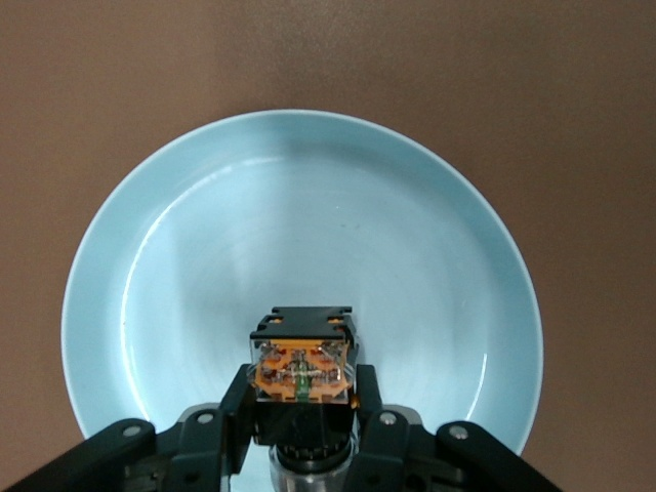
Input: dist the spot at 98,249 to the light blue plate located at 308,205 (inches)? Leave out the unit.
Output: 3.3
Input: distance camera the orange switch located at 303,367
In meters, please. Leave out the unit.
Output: 0.128
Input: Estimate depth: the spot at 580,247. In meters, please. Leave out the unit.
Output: 0.157
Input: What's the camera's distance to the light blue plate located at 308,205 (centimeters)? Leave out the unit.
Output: 16.0
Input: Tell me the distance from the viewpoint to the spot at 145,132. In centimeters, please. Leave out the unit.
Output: 16.8
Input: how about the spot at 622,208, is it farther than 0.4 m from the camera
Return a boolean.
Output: false
